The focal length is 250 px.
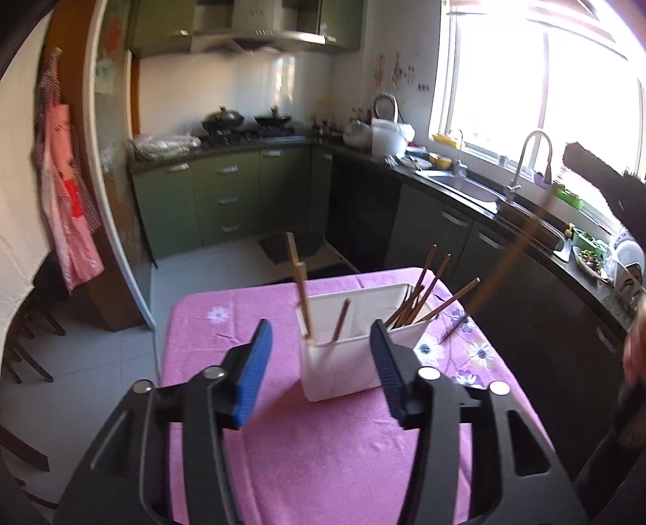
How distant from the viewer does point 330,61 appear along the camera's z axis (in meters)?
1.77

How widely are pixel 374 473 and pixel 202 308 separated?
1.321 feet

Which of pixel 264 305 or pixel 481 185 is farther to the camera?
pixel 481 185

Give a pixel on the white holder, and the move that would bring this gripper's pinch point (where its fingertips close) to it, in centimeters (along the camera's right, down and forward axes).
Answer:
[347, 363], offset (2.9, 7.0, 11.7)

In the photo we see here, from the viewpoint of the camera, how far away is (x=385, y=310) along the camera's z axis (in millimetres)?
293

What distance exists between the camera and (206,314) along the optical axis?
423 millimetres

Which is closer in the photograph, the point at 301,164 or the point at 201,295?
the point at 201,295

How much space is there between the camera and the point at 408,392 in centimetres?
7.0

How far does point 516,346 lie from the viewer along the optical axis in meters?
0.71

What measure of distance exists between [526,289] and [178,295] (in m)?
1.81

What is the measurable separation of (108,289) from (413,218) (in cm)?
154.8

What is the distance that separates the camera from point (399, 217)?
1.16m

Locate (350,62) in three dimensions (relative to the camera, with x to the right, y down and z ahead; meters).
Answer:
(0.262, -1.754, 1.614)

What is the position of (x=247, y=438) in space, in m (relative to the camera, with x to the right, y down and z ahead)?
(-0.095, 0.226, 0.257)

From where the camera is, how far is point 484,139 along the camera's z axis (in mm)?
1170

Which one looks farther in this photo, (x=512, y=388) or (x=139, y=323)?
(x=139, y=323)

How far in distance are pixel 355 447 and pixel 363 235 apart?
1.29 meters

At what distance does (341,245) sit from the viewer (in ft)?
5.63
